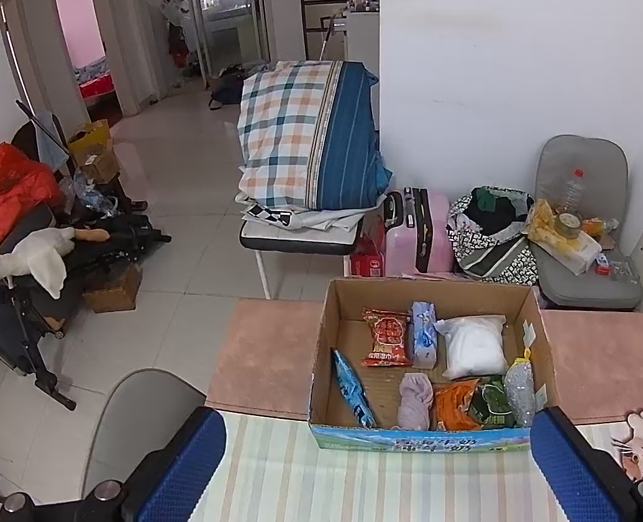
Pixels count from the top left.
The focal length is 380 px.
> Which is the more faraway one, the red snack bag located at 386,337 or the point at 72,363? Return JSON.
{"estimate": "point at 72,363"}
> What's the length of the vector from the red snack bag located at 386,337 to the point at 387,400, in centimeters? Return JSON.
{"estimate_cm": 10.5}
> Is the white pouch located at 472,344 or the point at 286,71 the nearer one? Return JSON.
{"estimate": "white pouch located at 472,344"}
